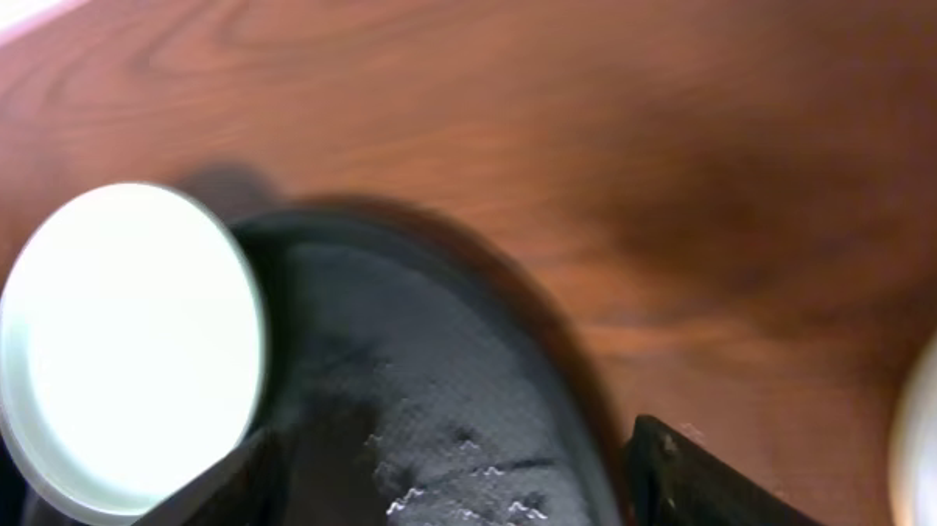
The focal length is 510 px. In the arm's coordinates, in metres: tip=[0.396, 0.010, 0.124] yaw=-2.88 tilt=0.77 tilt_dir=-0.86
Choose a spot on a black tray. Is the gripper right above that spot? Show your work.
Black tray: at (416, 420)
Where the gripper would land: (564, 433)
Offset right in the picture ≈ -0.070 m
Offset up in the picture ≈ 0.003 m
Picture right, in the arm's axes = (cos(yaw), sin(yaw)) = (cos(-2.88), sin(-2.88)) = (-0.966, -0.259)
Picture up, in the arm's axes = (-sin(yaw), cos(yaw)) = (0.259, -0.966)
Move = offset right × picture right + offset up × picture up = -0.070 × (-0.966, -0.259) + 0.003 × (0.259, -0.966) = (0.068, 0.015) m
New position = tip + move = (0.396, 0.010) + (0.068, 0.015) = (0.464, 0.025) m
Length of the move = √(0.068² + 0.015²) = 0.070 m
Lined up (within 0.02 m)? 0.070 ≥ 0.02, so no
